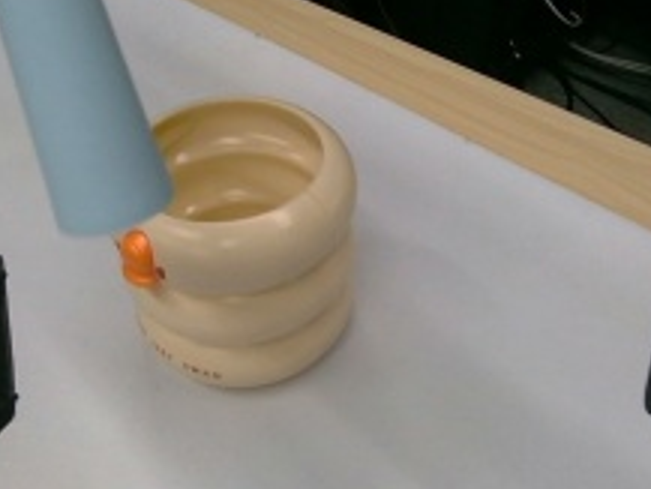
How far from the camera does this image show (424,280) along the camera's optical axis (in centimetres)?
34.0

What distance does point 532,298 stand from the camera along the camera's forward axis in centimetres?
33.2

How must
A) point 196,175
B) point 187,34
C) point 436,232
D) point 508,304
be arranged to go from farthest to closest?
point 187,34, point 436,232, point 508,304, point 196,175

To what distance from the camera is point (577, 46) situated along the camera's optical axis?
1689 millimetres

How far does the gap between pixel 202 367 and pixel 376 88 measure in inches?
11.33

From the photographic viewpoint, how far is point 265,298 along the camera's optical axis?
0.251 m

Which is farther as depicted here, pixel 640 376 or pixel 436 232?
pixel 436 232

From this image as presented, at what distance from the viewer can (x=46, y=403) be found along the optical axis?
0.290 m

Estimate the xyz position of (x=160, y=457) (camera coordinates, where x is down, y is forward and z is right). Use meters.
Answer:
(0.091, 0.274, -0.070)

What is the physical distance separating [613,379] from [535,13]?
56.78 inches

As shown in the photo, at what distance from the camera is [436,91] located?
48.9 cm

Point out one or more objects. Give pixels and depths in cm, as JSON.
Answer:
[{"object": "small orange knob", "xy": [139, 262], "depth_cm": 23.2}, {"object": "cup", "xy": [253, 241], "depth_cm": 23.1}]

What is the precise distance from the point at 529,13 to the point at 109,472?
1.536m

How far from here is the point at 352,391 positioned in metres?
0.296

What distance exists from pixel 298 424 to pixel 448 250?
12.7cm

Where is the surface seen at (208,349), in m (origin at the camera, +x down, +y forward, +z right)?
(0.044, 0.272, -0.049)

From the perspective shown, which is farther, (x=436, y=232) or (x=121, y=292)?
(x=436, y=232)

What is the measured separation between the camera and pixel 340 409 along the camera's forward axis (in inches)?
11.42
